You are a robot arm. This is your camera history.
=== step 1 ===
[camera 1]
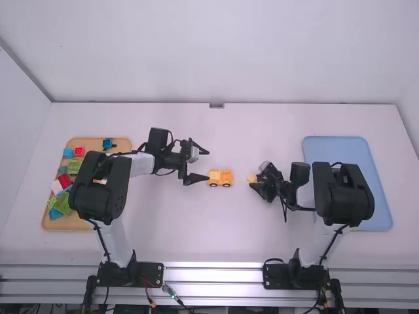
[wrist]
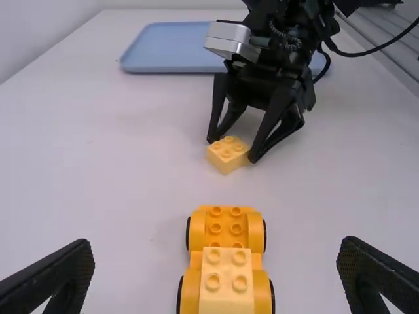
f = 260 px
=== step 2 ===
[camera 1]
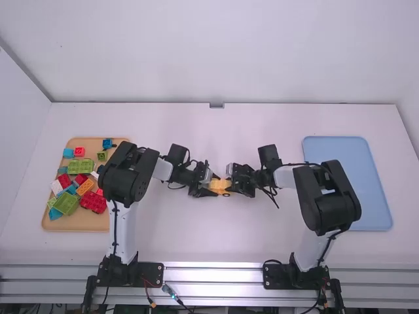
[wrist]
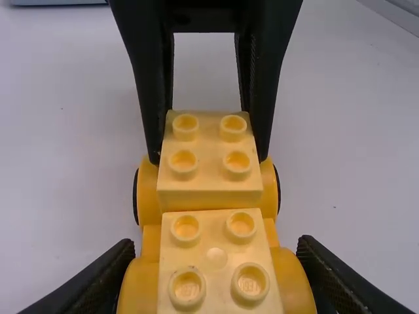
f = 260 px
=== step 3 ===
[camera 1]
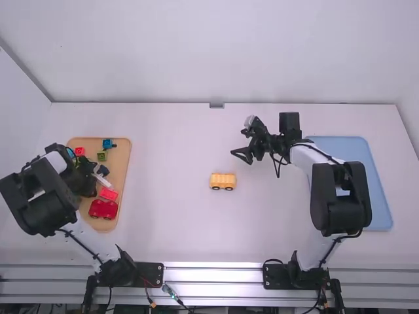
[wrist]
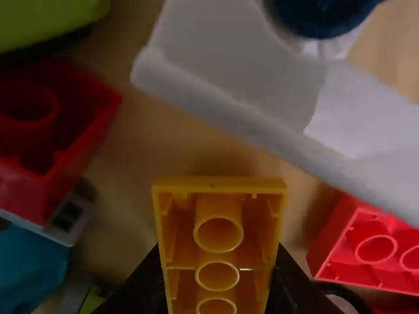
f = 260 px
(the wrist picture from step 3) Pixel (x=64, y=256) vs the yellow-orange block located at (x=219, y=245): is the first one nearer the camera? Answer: No
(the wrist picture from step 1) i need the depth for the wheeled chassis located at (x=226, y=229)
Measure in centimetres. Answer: 20 centimetres
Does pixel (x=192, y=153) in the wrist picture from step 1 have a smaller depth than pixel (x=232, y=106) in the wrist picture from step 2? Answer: No
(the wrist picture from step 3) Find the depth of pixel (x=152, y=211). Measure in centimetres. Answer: 9 centimetres
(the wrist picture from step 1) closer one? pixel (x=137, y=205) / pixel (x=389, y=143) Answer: Pixel (x=137, y=205)
